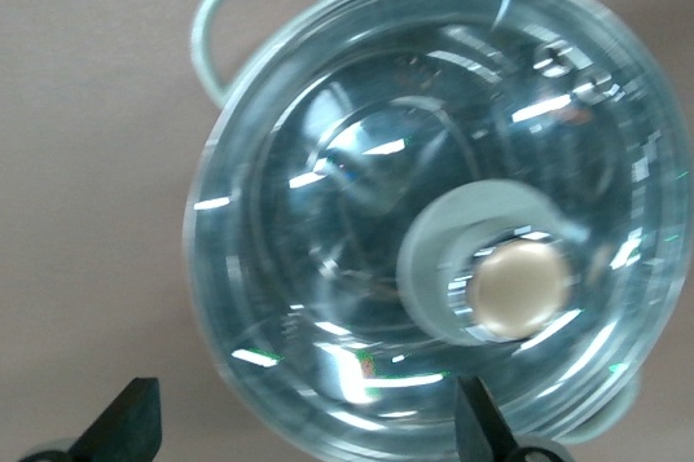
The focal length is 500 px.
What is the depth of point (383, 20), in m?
0.21
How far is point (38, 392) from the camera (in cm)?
35.0
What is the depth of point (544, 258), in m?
0.18
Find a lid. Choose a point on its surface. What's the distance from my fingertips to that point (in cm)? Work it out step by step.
Where the fingertips would meet: at (309, 388), depth: about 16.4 cm
Lid: at (515, 267), depth: about 17.5 cm
Ahead = object depth - fingertip depth = 17.5 - 16.4 = 1.1 cm
Right of the fingertips: about 7.2 cm
Down from the fingertips: about -3.8 cm
Total distance = sqrt(ahead^2 + right^2 + down^2) = sqrt(1.1^2 + 7.2^2 + (-3.8)^2) = 8.2 cm
